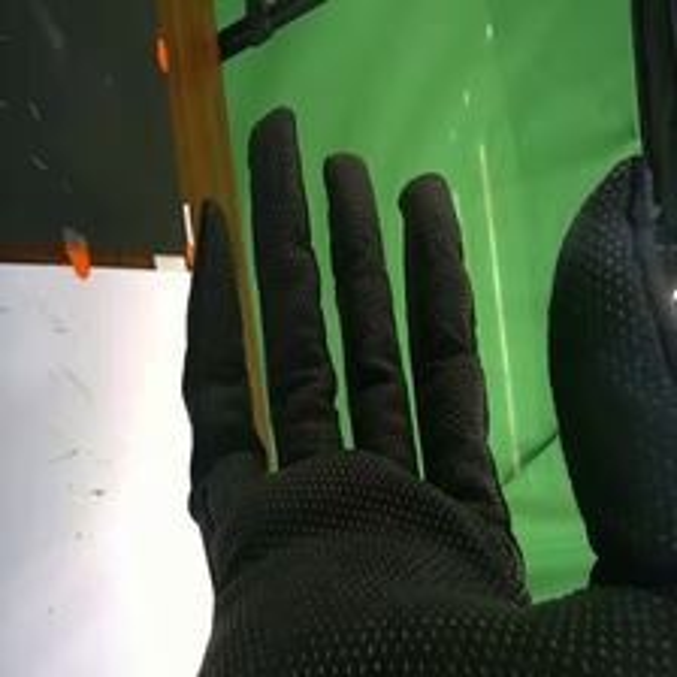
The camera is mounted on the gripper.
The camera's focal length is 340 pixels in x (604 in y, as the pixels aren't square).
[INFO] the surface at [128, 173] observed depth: 29cm.
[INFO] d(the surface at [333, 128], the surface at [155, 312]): 103cm.
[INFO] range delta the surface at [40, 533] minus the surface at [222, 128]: -30cm.
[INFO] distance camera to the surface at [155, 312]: 30cm.
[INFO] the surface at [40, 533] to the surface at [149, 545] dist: 9cm.
